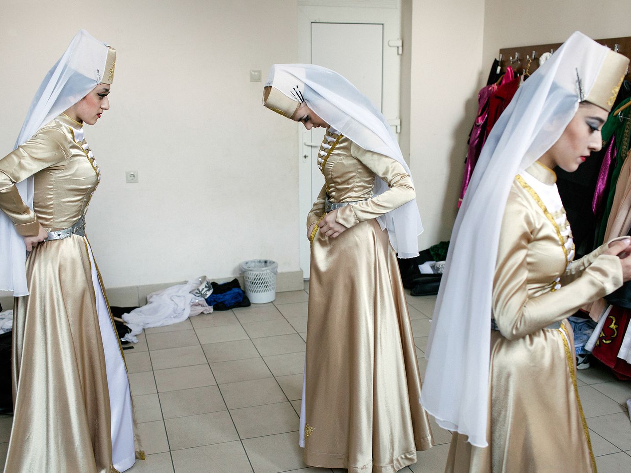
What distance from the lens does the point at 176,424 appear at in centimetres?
303

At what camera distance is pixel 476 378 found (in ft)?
4.84

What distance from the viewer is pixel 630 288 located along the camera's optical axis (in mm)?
3169

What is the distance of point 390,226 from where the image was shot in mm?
2513

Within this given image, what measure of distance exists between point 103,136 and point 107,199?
45cm

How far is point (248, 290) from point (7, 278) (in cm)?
258

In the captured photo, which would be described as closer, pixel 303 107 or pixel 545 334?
pixel 545 334

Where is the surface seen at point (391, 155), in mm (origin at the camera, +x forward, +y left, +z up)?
(2344, -291, 308)

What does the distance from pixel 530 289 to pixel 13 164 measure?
178 cm

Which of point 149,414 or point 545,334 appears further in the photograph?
point 149,414

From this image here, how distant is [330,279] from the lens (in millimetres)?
2449

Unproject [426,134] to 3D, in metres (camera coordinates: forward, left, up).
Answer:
(5.10, -0.93, 0.84)

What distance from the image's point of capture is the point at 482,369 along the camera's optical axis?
4.82 feet

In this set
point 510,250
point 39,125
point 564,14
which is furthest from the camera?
point 564,14

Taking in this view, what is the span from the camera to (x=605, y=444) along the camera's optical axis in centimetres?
278

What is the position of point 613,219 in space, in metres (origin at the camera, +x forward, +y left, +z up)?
(3.36, -1.64, 0.10)

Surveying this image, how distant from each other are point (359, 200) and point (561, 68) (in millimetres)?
1129

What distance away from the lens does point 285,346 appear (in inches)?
156

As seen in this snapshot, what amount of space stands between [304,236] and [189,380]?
6.36 ft

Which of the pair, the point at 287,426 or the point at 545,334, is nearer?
the point at 545,334

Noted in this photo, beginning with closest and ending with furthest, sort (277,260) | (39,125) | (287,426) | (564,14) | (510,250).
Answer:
1. (510,250)
2. (39,125)
3. (287,426)
4. (564,14)
5. (277,260)

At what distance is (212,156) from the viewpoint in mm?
4711

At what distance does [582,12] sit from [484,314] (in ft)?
10.5
